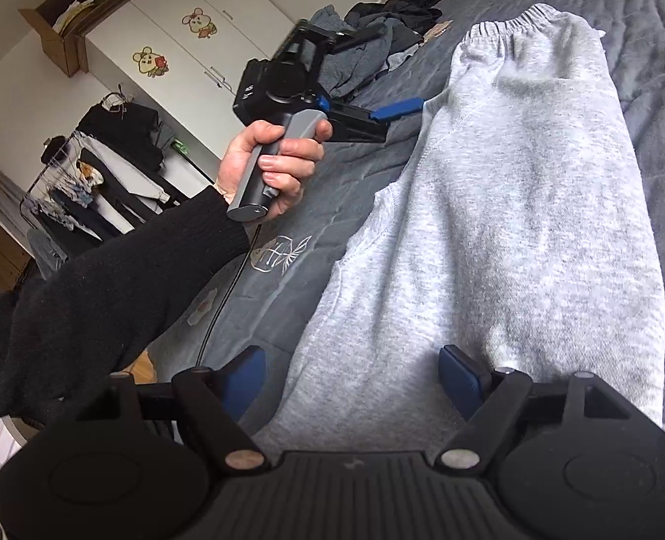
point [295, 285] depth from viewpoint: 36.3 cm
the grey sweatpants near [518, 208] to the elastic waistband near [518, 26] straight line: 28.2 cm
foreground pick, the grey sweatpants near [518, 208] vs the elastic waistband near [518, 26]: the grey sweatpants
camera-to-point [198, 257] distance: 37.6 cm
